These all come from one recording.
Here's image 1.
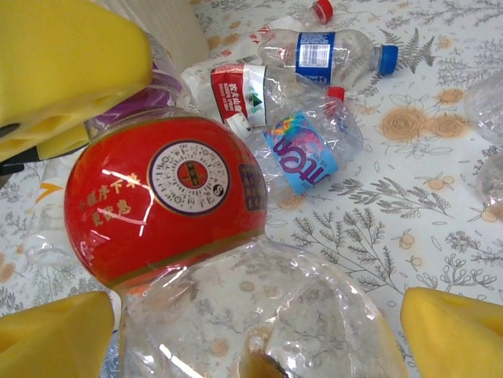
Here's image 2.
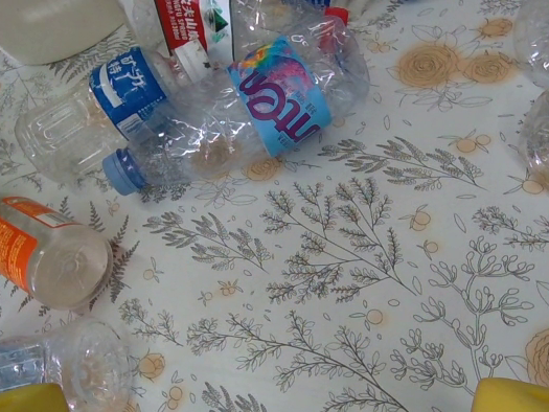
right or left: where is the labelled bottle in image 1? right
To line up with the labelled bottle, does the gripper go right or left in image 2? left
